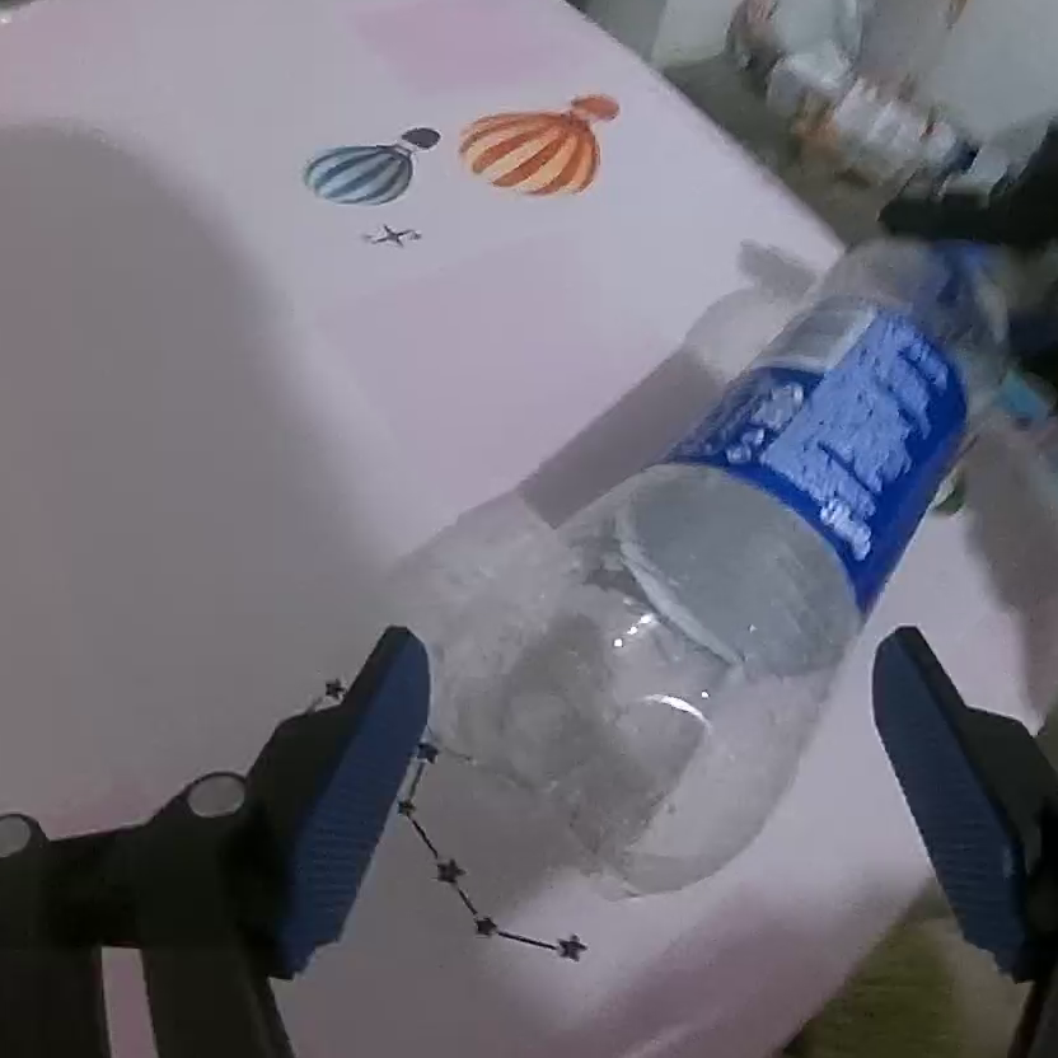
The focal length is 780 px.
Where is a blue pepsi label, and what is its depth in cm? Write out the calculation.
Position in the image: (848, 419)
Endpoints: (755, 363), (931, 500)
Apparent span = √((931 − 755)² + (500 − 363)²) = 223 px
Real span ≈ 5.0 cm
Depth = focal length × real span / apparent span = 780 × 5.0 / 223 = 17.5 cm
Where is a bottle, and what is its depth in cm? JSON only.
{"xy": [658, 688], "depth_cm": 12.5}
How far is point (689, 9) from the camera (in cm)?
128.1
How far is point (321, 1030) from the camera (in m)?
0.112
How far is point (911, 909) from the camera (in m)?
0.159
